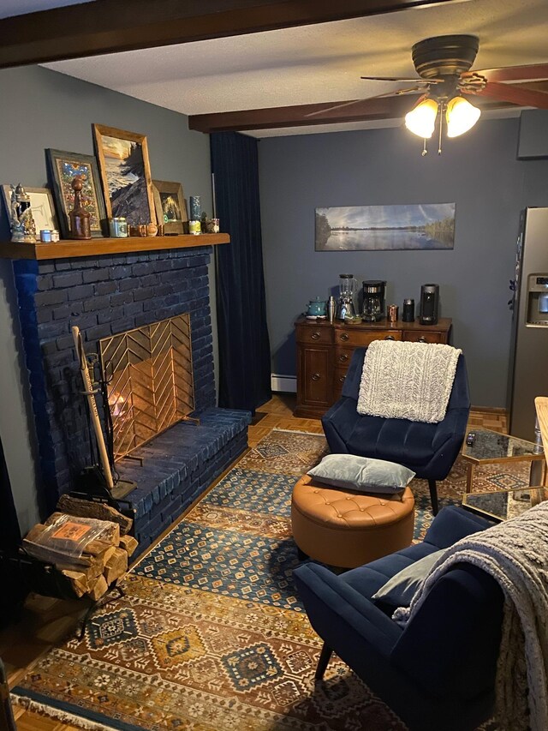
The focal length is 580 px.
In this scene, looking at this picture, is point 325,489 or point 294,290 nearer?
point 325,489

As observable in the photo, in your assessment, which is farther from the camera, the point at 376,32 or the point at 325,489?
the point at 325,489

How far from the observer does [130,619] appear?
2.62m

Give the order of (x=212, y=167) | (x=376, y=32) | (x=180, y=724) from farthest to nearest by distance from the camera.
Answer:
(x=212, y=167) → (x=376, y=32) → (x=180, y=724)

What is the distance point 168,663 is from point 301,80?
3009mm

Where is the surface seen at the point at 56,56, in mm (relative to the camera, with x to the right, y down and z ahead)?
(-790, -1125, 2113)

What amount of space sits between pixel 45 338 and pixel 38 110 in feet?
3.71

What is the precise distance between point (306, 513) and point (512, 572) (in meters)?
1.42

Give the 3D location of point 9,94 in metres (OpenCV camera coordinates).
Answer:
(-1.23, -1.26, 2.71)

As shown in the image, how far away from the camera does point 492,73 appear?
9.37 feet

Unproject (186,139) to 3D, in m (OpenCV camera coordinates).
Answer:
(-0.66, -1.69, 4.34)

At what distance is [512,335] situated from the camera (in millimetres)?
4852

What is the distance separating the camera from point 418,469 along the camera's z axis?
339 centimetres

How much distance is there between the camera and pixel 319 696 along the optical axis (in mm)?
2170

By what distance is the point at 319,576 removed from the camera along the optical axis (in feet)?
6.65

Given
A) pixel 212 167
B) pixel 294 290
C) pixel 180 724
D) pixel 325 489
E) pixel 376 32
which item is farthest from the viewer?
pixel 294 290

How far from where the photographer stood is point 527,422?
4547 mm

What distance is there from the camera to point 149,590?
2.82 metres

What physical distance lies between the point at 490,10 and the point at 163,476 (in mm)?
2710

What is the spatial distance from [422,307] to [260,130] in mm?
2056

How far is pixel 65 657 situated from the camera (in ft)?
7.86

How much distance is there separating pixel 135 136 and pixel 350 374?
6.89ft

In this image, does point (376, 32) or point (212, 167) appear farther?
point (212, 167)
